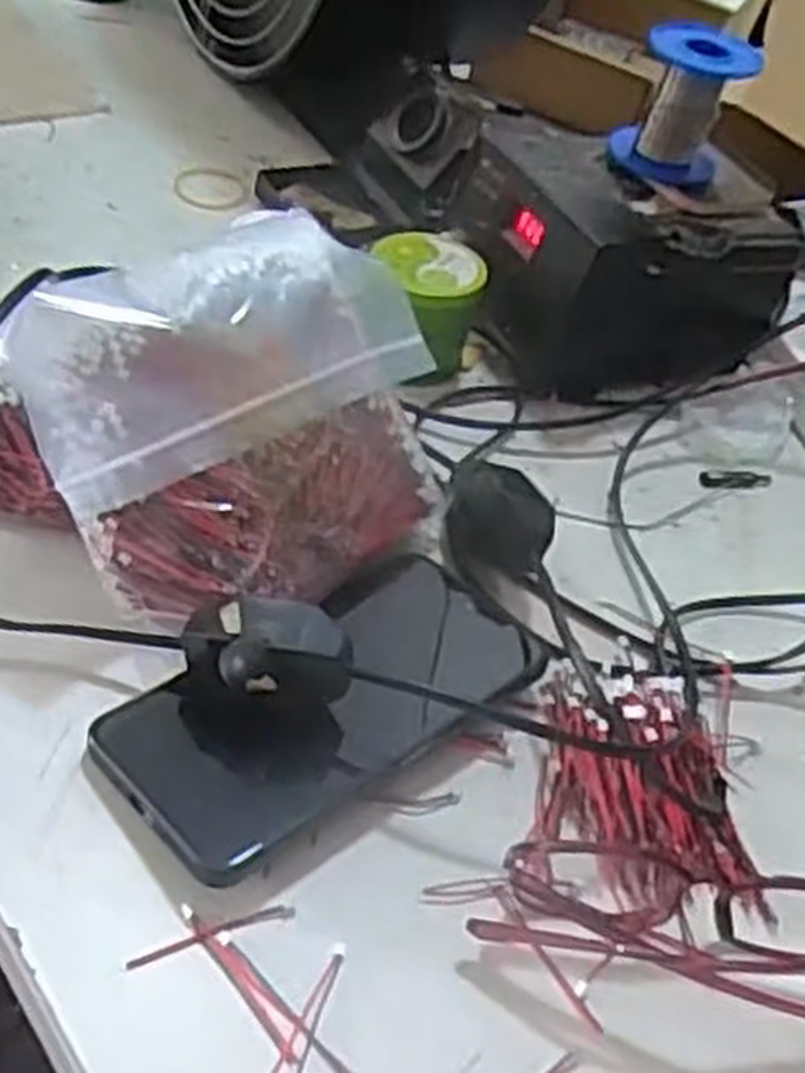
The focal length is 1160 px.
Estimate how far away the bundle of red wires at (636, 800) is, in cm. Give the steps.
Edge pixels: (651, 684), (651, 911)
Physical size ≈ 8.2 cm
Size in pixels = 911 − 684 = 227 px
Distance = focal length × physical size / size in pixels = 1160 × 8.2 / 227 = 41.9 cm
